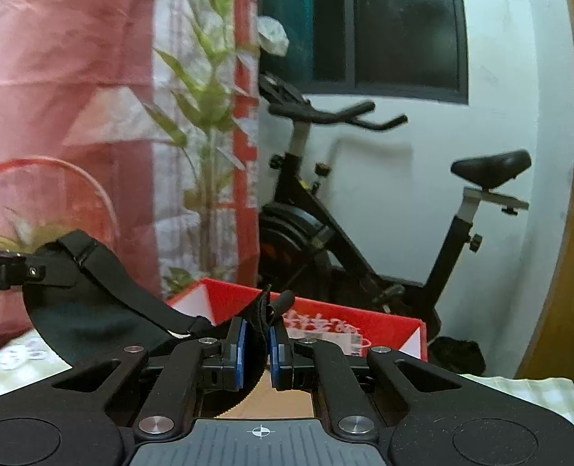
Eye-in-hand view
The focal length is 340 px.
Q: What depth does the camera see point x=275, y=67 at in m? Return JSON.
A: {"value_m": 1.47}
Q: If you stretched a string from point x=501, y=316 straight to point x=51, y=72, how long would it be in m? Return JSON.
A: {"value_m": 1.54}
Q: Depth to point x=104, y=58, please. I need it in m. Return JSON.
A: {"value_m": 0.56}
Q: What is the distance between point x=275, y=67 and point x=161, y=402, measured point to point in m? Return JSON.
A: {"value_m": 1.63}
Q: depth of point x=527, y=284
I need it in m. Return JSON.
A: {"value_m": 0.84}
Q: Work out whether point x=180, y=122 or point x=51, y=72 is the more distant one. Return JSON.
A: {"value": "point x=180, y=122"}
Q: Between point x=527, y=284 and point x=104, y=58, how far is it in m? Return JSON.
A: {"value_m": 1.25}
